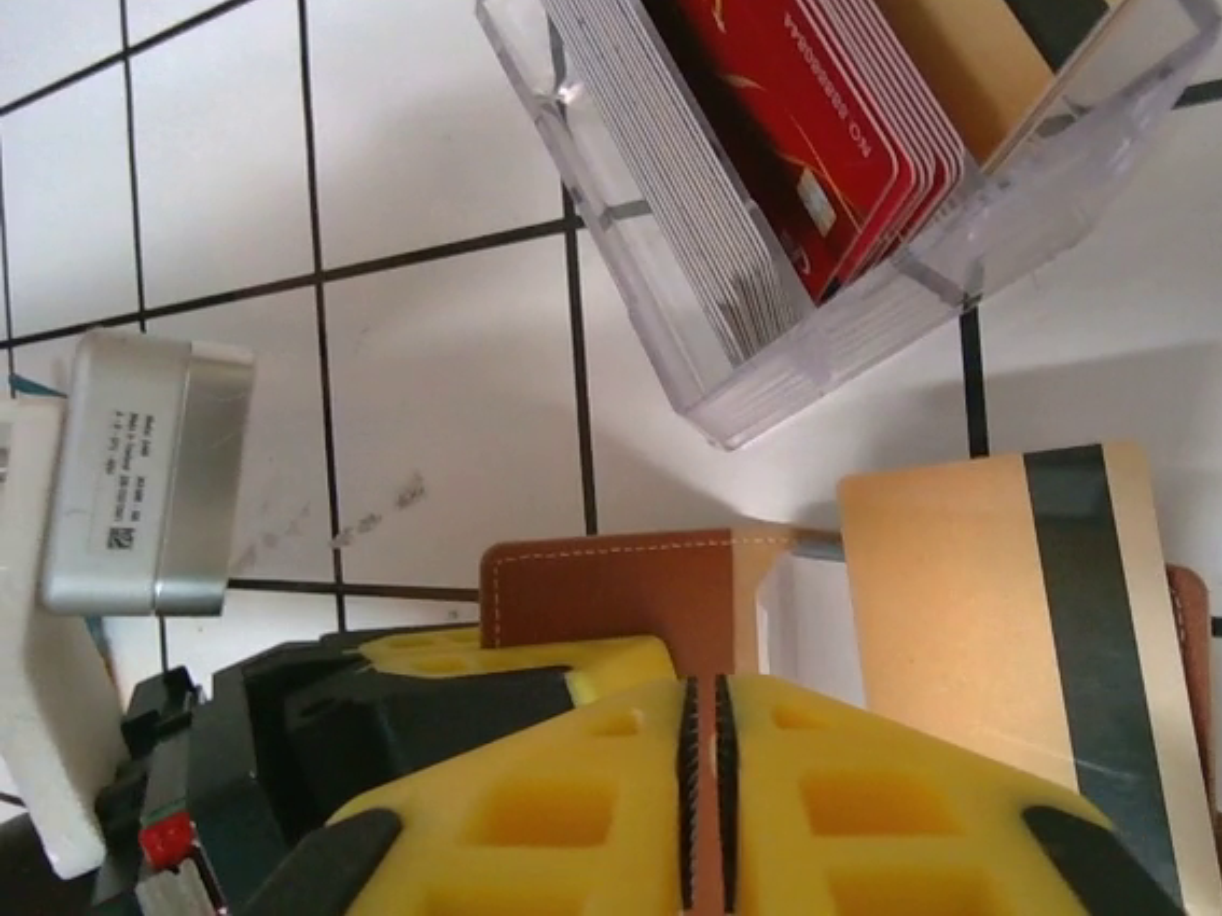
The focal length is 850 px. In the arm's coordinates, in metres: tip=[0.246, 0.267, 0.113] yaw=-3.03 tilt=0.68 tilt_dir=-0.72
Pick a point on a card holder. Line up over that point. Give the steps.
Card holder: pixel (615, 606)
Going straight down, the gripper lands at: (897, 597)
Offset right in the picture ≈ -0.060 m
Offset up in the picture ≈ -0.006 m
Picture right, in the arm's axes = (cos(yaw), sin(yaw)) = (cos(-3.03), sin(-3.03)) = (-0.994, -0.111)
Picture up, in the arm's axes = (-sin(yaw), cos(yaw)) = (0.111, -0.994)
Move = offset right × picture right + offset up × picture up = -0.060 × (-0.994, -0.111) + (-0.006) × (0.111, -0.994) = (0.059, 0.013) m
New position = tip + move = (0.246, 0.267) + (0.059, 0.013) = (0.305, 0.280) m
Distance to move = √(0.059² + 0.013²) = 0.060 m
Lined up before moving (within 0.02 m)? 0.060 ≥ 0.02, so no
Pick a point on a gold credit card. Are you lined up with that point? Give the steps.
Gold credit card: pixel (970, 615)
Going straight down, the gripper lands at: (897, 597)
Offset right in the picture ≈ 0.013 m
Offset up in the picture ≈ -0.002 m
Picture right, in the arm's axes = (cos(yaw), sin(yaw)) = (cos(-3.03), sin(-3.03)) = (-0.994, -0.111)
Picture up, in the arm's axes = (-sin(yaw), cos(yaw)) = (0.111, -0.994)
Move = offset right × picture right + offset up × picture up = 0.013 × (-0.994, -0.111) + (-0.002) × (0.111, -0.994) = (-0.013, 0.001) m
New position = tip + move = (0.246, 0.267) + (-0.013, 0.001) = (0.233, 0.268) m
Distance to move = √((-0.013)² + 0.001²) = 0.013 m
Lined up (within 0.02 m)? 0.013 < 0.02, so yes
